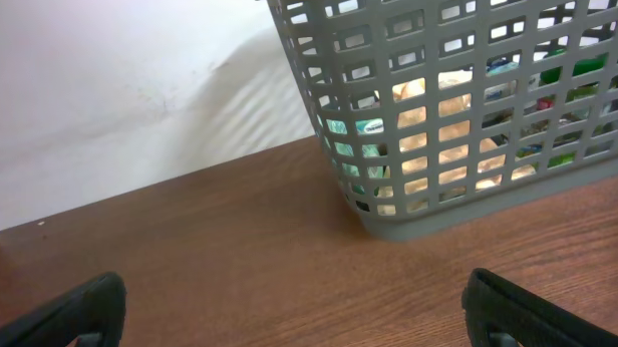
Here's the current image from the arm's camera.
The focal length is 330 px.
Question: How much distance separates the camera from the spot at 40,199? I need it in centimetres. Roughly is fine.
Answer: 60 cm

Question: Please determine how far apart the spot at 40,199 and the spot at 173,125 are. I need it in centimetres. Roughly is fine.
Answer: 30 cm

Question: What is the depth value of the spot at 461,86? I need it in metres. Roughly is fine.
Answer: 0.24 m

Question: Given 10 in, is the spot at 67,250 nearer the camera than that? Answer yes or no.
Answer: No

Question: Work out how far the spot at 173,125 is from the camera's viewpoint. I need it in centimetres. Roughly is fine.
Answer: 58 cm

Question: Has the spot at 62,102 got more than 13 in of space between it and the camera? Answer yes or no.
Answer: Yes

